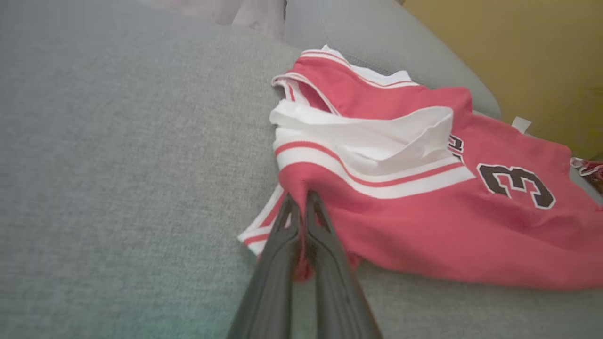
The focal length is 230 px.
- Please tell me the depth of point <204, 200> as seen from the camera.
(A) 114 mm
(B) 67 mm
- A
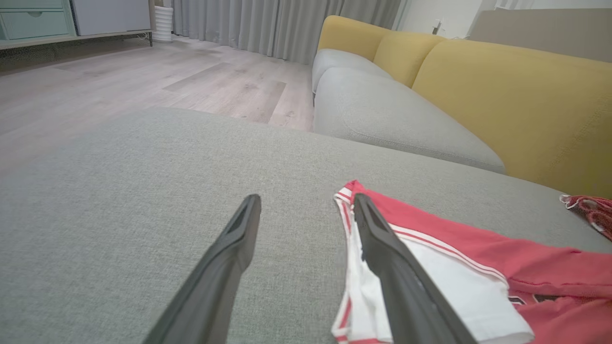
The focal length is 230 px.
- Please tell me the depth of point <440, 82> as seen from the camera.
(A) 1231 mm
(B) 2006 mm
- A
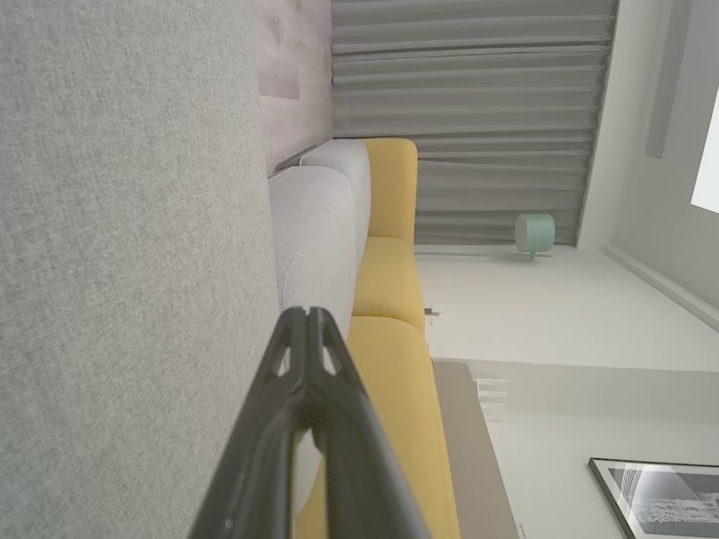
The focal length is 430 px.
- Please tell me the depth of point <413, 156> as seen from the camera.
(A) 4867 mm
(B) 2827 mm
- B
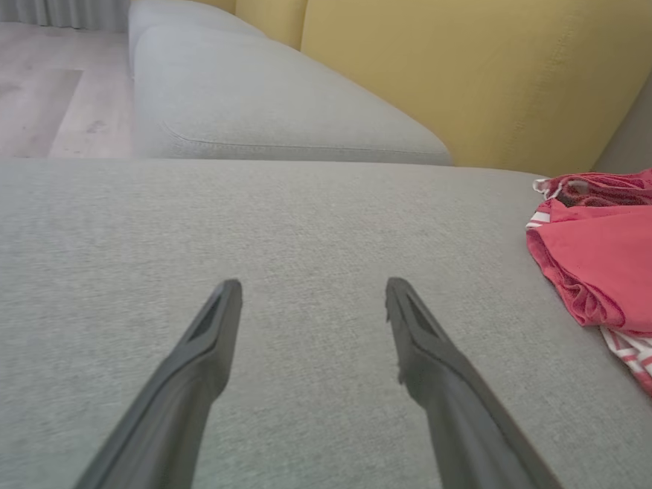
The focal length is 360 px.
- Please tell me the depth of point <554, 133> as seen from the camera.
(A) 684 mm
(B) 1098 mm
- A
